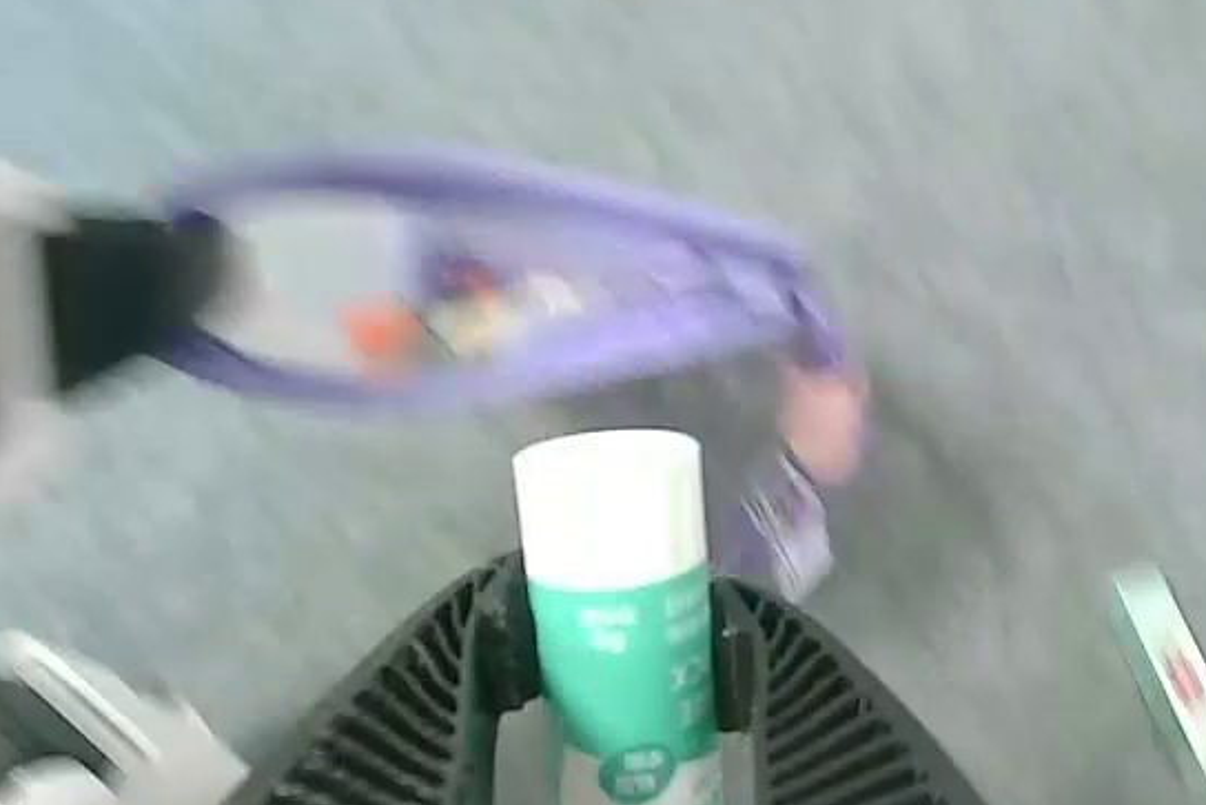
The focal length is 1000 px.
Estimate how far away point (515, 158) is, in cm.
42.1
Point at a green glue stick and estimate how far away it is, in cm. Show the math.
Pixel: (608, 500)
Endpoints: (548, 705), (712, 694)
Apparent span = √((712 - 548)² + (705 - 694)²) = 164 px
Physical span ≈ 2.0 cm
Distance from the camera = focal length · physical span / apparent span = 1000 · 2.0 / 164 = 12.2 cm
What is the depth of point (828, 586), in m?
0.34
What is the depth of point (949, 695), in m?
0.32
